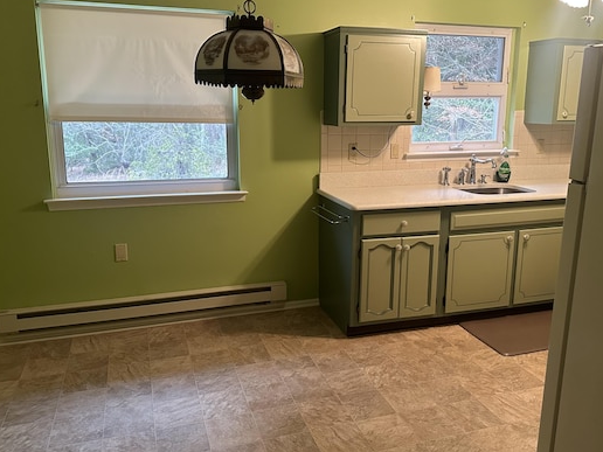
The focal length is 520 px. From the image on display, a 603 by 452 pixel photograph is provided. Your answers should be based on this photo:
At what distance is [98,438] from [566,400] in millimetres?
1960

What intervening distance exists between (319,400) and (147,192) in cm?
173

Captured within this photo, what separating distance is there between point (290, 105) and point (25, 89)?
160 centimetres

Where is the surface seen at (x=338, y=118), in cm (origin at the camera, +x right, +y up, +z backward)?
(24, 69, -333)

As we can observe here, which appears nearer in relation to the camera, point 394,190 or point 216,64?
point 216,64

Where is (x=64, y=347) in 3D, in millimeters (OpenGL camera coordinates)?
(-1451, -744, -3204)

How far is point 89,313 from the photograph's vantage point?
131 inches

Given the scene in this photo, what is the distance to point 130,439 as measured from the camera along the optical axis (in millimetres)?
2340

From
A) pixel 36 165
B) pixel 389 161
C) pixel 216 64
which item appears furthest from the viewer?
pixel 389 161

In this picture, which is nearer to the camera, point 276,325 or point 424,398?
point 424,398

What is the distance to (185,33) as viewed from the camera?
10.6 ft

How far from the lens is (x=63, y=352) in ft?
10.3

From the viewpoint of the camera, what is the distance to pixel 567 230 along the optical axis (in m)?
1.89

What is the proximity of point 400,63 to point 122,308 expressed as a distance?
2.41 m

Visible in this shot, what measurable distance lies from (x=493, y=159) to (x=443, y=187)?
21.7 inches

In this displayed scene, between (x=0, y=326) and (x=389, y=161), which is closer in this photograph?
(x=0, y=326)

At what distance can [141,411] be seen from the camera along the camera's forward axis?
8.36ft

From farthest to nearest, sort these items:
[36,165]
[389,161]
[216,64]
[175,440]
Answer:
[389,161]
[36,165]
[175,440]
[216,64]

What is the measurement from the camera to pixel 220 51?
175 centimetres

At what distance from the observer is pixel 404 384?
2.78m

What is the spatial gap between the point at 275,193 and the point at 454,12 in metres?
1.82

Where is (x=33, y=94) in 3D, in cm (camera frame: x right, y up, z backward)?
(-157, 77, -302)

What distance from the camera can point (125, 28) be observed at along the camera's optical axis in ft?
10.2
